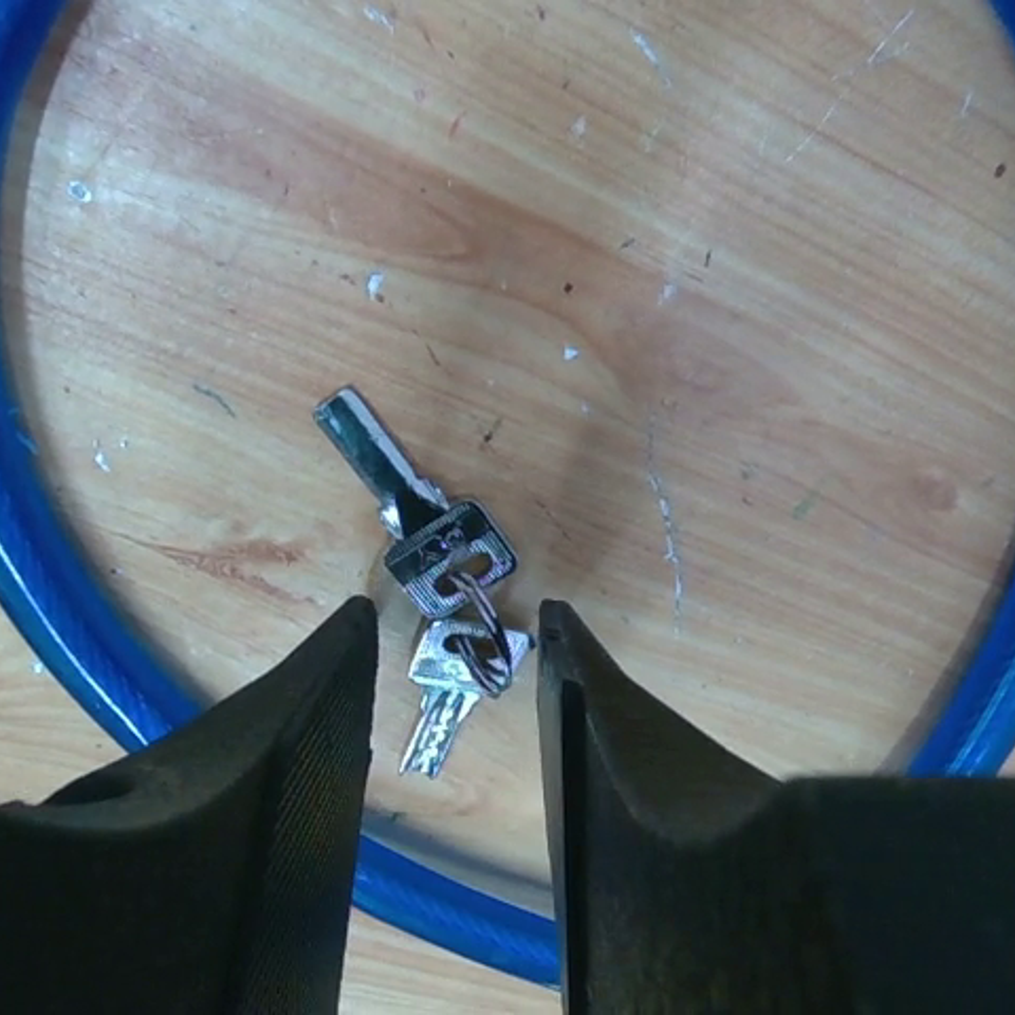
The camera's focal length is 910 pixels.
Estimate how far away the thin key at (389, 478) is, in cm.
14.1
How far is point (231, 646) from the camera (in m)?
0.158
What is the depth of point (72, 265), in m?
0.123
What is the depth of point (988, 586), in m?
0.155
